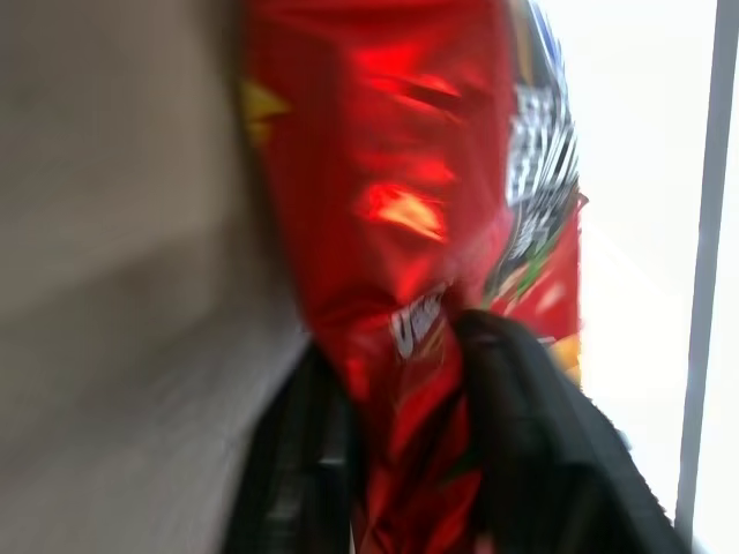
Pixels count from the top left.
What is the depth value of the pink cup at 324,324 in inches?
There isn't a pink cup in this view.
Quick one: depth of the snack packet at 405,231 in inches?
Its depth is about 3.0in.
